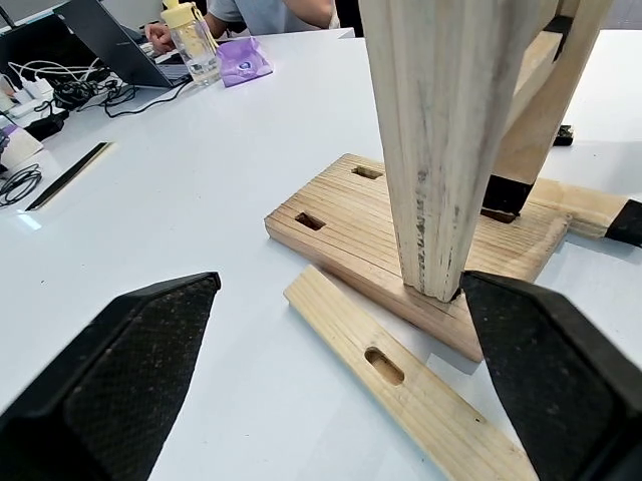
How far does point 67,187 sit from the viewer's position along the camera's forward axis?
54.9 cm

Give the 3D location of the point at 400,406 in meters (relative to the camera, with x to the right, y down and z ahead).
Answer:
(0.037, 0.076, 0.157)

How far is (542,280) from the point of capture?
8.51 inches

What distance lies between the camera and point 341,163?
32.0 centimetres

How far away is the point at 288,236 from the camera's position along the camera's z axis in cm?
26.9

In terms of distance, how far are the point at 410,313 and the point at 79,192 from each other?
23.90 inches

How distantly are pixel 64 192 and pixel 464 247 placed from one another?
26.64 inches

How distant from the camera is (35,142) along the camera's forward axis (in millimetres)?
725

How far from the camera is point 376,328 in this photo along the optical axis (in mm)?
189

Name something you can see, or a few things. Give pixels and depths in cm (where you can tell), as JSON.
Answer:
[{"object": "laptop", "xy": [109, 45]}, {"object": "bottle", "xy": [191, 41], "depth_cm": 69.7}]

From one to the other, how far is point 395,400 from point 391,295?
65 mm

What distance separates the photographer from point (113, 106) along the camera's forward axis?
81.5 cm

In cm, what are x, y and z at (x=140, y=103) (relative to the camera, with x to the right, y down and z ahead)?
(-47.9, -39.6, 77.5)

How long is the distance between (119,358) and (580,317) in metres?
0.090

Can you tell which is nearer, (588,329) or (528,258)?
(588,329)

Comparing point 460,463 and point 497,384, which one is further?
point 460,463

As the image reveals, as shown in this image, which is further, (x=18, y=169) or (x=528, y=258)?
(x=18, y=169)

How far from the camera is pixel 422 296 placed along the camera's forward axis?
19.1 cm
